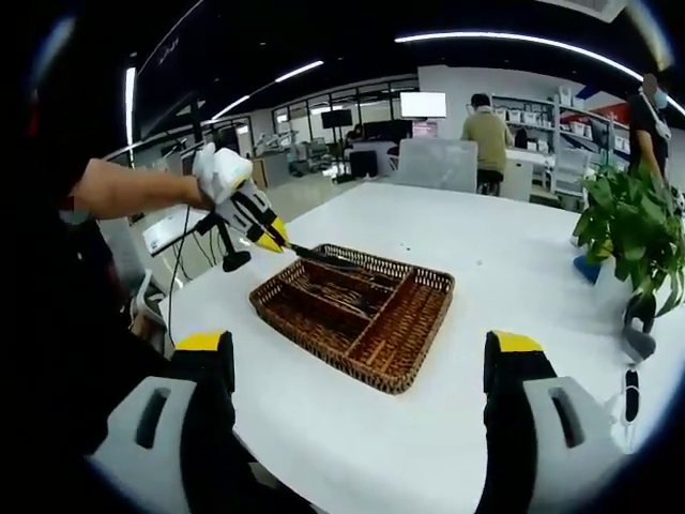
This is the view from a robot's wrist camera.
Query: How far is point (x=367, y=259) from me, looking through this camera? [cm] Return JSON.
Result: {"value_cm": 53}
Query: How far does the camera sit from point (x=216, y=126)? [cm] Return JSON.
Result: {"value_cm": 518}
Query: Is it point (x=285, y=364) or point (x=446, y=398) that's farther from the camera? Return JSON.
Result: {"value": "point (x=285, y=364)"}
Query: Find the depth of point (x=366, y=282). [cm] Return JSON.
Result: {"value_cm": 44}
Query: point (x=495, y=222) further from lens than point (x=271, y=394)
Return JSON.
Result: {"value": true}
